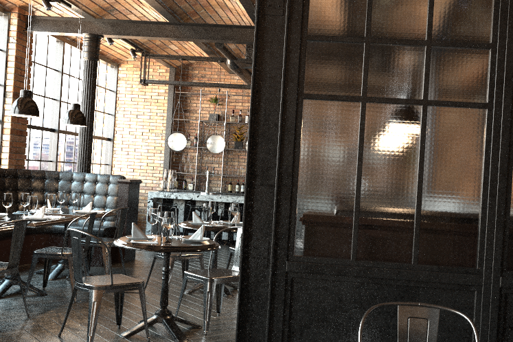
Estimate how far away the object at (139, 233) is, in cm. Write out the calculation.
Edges: (131, 223), (153, 239)
Real span ≈ 22.5 cm
Apparent span = sqrt((153 - 131)^2 + (239 - 223)^2) = 27 px
Focal length ≈ 610 px
Distance = focal length * real span / apparent span = 610 * 22.5 / 27 = 508.3 cm
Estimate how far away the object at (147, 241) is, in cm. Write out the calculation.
Edges: (130, 241), (159, 241)
Real span ≈ 22.3 cm
Apparent span = 159 - 130 = 29 px
Distance = focal length * real span / apparent span = 610 * 22.3 / 29 = 469.1 cm
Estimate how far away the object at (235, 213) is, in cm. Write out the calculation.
Edges: (236, 203), (236, 226)
Real span ≈ 24.9 cm
Apparent span = 226 - 203 = 23 px
Distance = focal length * real span / apparent span = 610 * 24.9 / 23 = 660.4 cm
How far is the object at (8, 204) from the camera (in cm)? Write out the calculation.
Edges: (12, 193), (8, 217)
Real span ≈ 23.6 cm
Apparent span = sqrt((12 - 8)^2 + (217 - 193)^2) = 24 px
Distance = focal length * real span / apparent span = 610 * 23.6 / 24 = 599.8 cm
